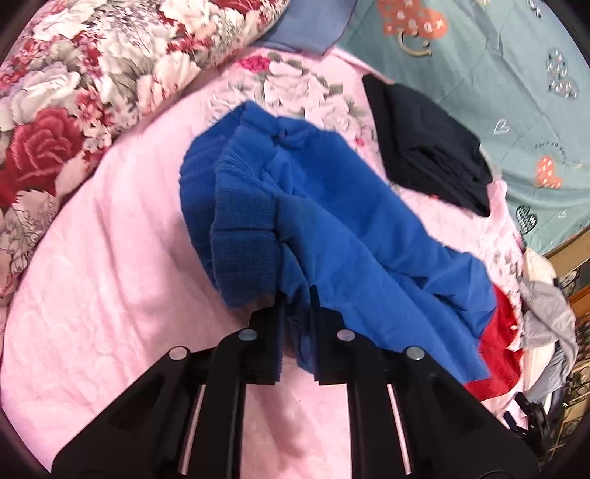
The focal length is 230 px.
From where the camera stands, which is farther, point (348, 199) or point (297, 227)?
point (348, 199)

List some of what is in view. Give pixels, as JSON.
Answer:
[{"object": "pants", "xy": [331, 206]}]

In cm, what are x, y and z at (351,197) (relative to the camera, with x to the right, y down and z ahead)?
(4.1, -2.7, 15.8)

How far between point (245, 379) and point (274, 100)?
0.28 metres

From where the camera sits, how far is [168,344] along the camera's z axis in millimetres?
118

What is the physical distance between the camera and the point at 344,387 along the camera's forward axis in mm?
148

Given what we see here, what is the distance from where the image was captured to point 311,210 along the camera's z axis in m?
0.12

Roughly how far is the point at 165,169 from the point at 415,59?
0.49 metres

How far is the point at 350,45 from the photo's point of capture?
0.36 m

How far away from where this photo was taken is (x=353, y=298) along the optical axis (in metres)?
0.13

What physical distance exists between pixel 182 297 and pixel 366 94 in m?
0.40

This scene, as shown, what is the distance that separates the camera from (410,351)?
0.06m

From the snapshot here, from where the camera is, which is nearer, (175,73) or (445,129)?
(175,73)

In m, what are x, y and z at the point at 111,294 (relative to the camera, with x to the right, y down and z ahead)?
(-0.123, 0.040, 0.112)

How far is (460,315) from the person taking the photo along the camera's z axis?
0.616ft

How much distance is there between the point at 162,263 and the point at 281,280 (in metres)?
0.09

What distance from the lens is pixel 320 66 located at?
1.002 ft
